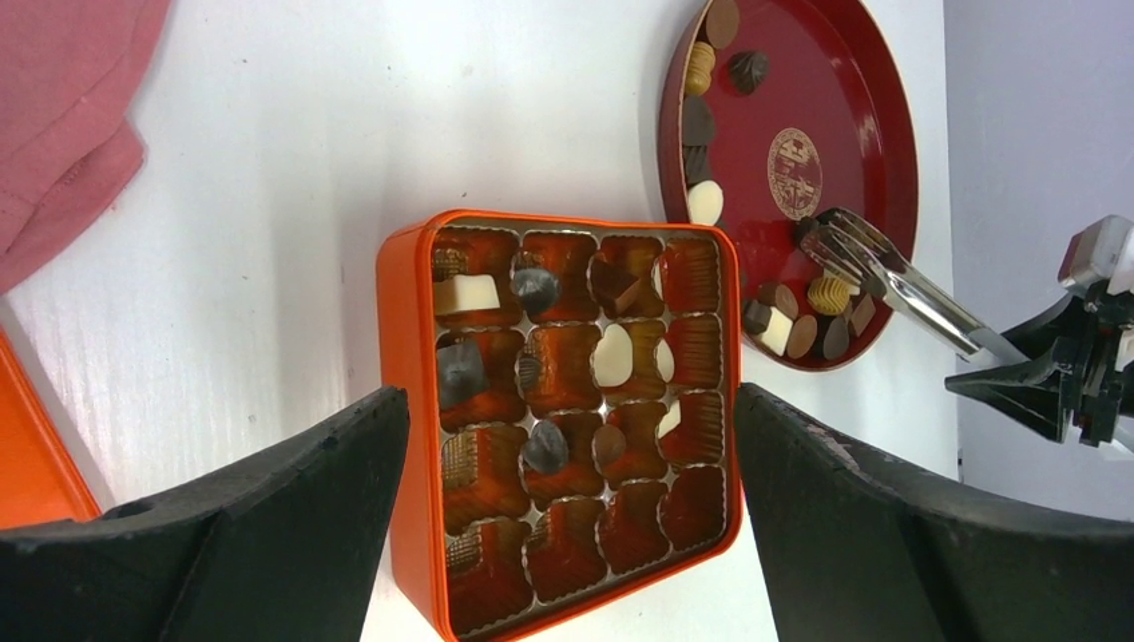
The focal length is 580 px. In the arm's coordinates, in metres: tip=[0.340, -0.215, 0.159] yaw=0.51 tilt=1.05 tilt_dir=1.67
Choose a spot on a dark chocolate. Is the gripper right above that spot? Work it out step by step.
Dark chocolate: pixel (698, 126)
Going straight down, the gripper lands at: (436, 378)
Error right in the picture ≈ 0.183 m
Error up in the picture ≈ 0.149 m
Picture right, in the arm's axes = (cos(yaw), sin(yaw)) = (cos(0.51), sin(0.51)) = (0.873, 0.488)
Picture up, in the arm's axes = (-sin(yaw), cos(yaw)) = (-0.488, 0.873)
Move = error right · picture right + error up · picture up = 0.183 · (0.873, 0.488) + 0.149 · (-0.488, 0.873) = (0.087, 0.219) m
Goal = tip + move = (0.340, -0.215) + (0.087, 0.219) = (0.427, 0.004) m
Length of the move = √(0.087² + 0.219²) = 0.236 m
Lined up (within 0.02 m)? 0.236 ≥ 0.02, so no
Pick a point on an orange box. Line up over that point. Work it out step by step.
Orange box: pixel (522, 545)
Going straight down, the gripper lands at: (436, 378)
Error right in the picture ≈ 0.049 m
Error up in the picture ≈ -0.079 m
Picture right, in the arm's axes = (cos(yaw), sin(yaw)) = (cos(0.51), sin(0.51)) = (0.873, 0.488)
Picture up, in the arm's axes = (-sin(yaw), cos(yaw)) = (-0.488, 0.873)
Move = error right · picture right + error up · picture up = 0.049 · (0.873, 0.488) + (-0.079) · (-0.488, 0.873) = (0.081, -0.045) m
Goal = tip + move = (0.340, -0.215) + (0.081, -0.045) = (0.421, -0.260) m
Length of the move = √(0.081² + (-0.045)²) = 0.093 m
Lined up before the move (within 0.02 m)? 0.093 ≥ 0.02, so no
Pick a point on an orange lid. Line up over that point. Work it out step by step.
Orange lid: pixel (44, 495)
Going straight down, the gripper lands at: (436, 378)
Error right in the picture ≈ -0.121 m
Error up in the picture ≈ -0.038 m
Picture right, in the arm's axes = (cos(yaw), sin(yaw)) = (cos(0.51), sin(0.51)) = (0.873, 0.488)
Picture up, in the arm's axes = (-sin(yaw), cos(yaw)) = (-0.488, 0.873)
Move = error right · picture right + error up · picture up = -0.121 · (0.873, 0.488) + (-0.038) · (-0.488, 0.873) = (-0.087, -0.092) m
Goal = tip + move = (0.340, -0.215) + (-0.087, -0.092) = (0.253, -0.307) m
Length of the move = √((-0.087)² + (-0.092)²) = 0.127 m
Lined up before the move (within 0.02 m)? 0.127 ≥ 0.02, so no
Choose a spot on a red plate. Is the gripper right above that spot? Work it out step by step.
Red plate: pixel (813, 143)
Going straight down, the gripper lands at: (436, 378)
Error right in the picture ≈ 0.333 m
Error up in the picture ≈ 0.173 m
Picture right, in the arm's axes = (cos(yaw), sin(yaw)) = (cos(0.51), sin(0.51)) = (0.873, 0.488)
Picture up, in the arm's axes = (-sin(yaw), cos(yaw)) = (-0.488, 0.873)
Move = error right · picture right + error up · picture up = 0.333 · (0.873, 0.488) + 0.173 · (-0.488, 0.873) = (0.206, 0.314) m
Goal = tip + move = (0.340, -0.215) + (0.206, 0.314) = (0.546, 0.099) m
Length of the move = √(0.206² + 0.314²) = 0.376 m
Lined up (within 0.02 m)? 0.376 ≥ 0.02, so no
